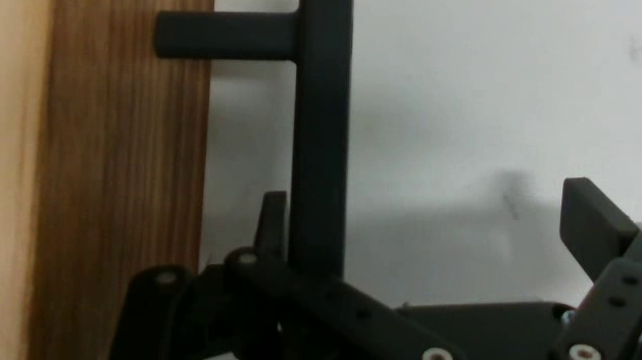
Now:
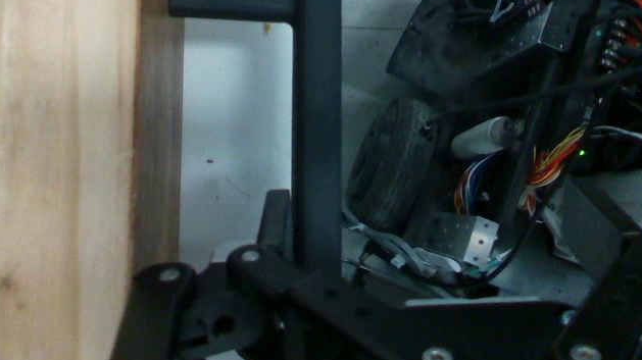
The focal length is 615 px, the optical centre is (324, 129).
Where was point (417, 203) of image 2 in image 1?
out of view
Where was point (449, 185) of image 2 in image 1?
out of view
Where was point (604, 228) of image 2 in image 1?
moved
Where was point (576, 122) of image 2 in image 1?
out of view
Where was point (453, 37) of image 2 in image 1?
out of view
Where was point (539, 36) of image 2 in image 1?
out of view
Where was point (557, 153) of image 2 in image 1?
out of view
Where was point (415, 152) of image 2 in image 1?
out of view
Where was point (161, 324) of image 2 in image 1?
on the gripper
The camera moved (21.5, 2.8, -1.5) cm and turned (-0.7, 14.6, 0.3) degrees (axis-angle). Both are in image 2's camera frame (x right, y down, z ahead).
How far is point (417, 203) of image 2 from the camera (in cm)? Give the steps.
In image 1: out of view, so can't triangulate
Depth ~ 68.3 cm
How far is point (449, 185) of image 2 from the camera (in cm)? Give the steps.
In image 1: out of view, so can't triangulate
Depth ~ 68.4 cm
